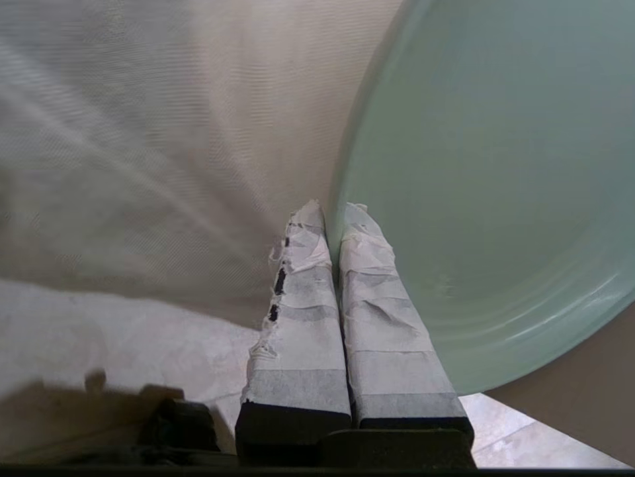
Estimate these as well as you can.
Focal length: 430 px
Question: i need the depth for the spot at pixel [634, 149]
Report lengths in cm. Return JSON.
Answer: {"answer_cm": 19.7}

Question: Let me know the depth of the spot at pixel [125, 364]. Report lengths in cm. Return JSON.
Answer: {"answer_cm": 57.8}

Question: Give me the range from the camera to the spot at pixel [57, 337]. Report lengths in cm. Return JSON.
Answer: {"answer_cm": 52.8}

